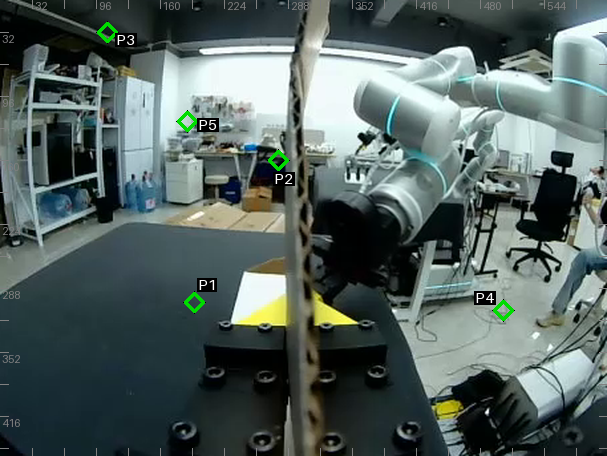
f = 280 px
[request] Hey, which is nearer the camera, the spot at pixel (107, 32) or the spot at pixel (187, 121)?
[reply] the spot at pixel (107, 32)
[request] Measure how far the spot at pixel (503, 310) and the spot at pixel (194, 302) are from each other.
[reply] approx. 6.6ft
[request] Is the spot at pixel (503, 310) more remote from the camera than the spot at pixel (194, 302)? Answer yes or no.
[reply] yes
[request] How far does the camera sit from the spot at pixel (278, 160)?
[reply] approx. 13.9ft
